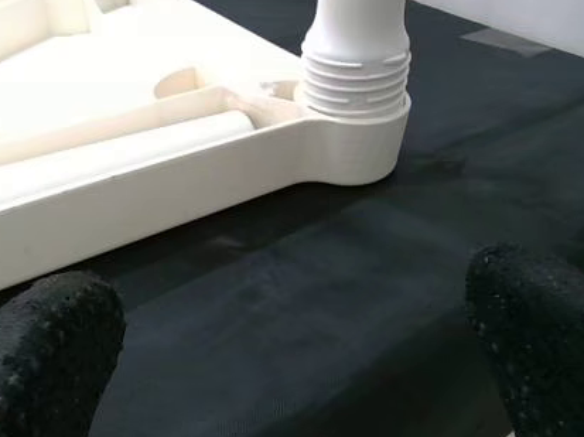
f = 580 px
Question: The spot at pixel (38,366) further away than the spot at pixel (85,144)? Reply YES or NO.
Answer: NO

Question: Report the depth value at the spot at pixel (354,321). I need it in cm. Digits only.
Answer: 21.3

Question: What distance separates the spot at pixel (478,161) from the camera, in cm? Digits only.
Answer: 30.2

